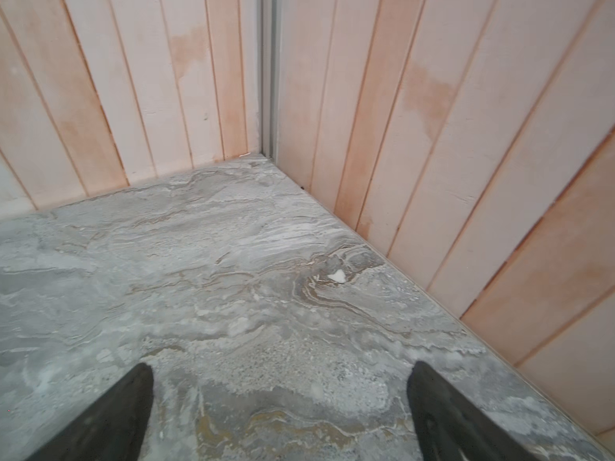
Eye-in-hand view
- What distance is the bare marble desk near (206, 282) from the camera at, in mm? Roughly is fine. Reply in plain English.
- Depth: 312 millimetres.
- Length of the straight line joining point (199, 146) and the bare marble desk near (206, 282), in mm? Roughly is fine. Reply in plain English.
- About 262 millimetres.
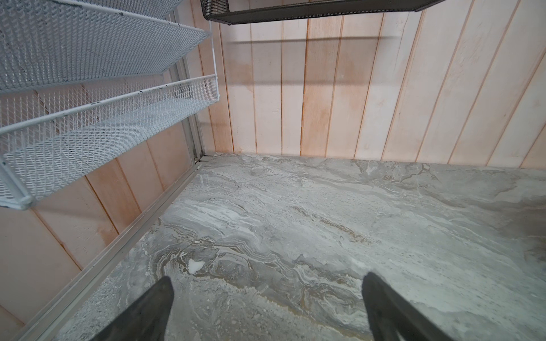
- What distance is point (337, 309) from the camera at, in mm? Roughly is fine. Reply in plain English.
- Depth: 192 millimetres.
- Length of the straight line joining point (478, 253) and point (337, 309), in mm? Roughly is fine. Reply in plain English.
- About 200 millimetres.
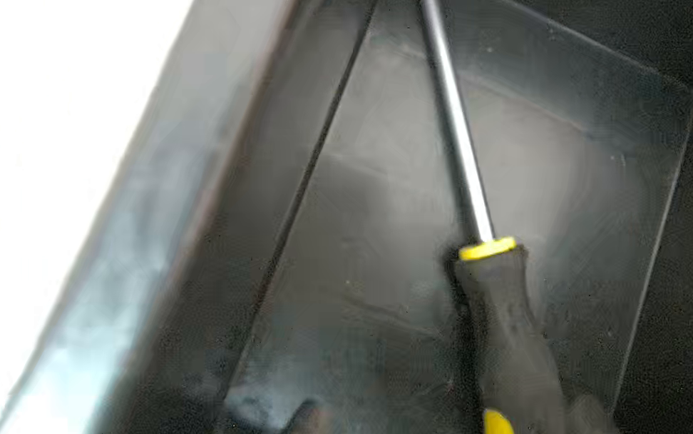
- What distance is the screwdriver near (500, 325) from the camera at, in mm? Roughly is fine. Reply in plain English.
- Depth: 123 millimetres.
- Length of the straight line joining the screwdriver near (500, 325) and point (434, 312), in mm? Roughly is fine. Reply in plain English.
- About 18 millimetres.
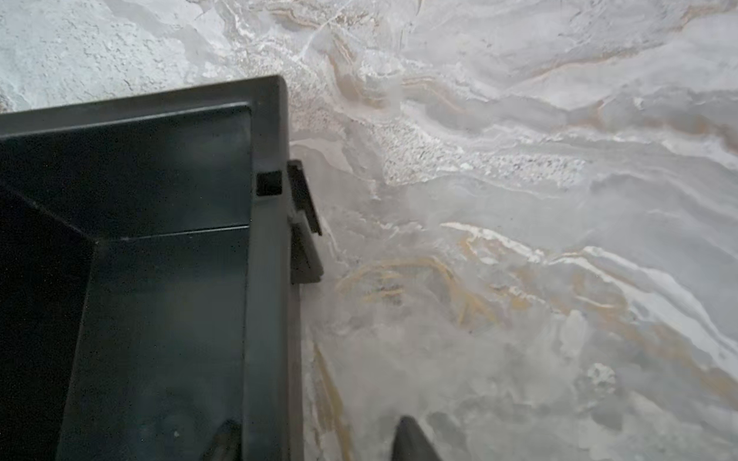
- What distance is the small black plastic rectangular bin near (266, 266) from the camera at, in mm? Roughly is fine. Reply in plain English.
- Depth: 94 millimetres.
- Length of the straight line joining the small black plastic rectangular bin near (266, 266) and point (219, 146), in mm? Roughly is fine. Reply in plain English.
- About 51 millimetres.
